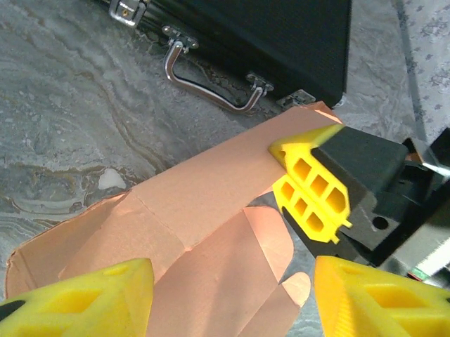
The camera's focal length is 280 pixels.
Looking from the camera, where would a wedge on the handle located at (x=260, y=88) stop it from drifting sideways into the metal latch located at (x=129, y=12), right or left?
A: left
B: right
A
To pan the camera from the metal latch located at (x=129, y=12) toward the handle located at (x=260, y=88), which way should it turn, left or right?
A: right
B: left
A
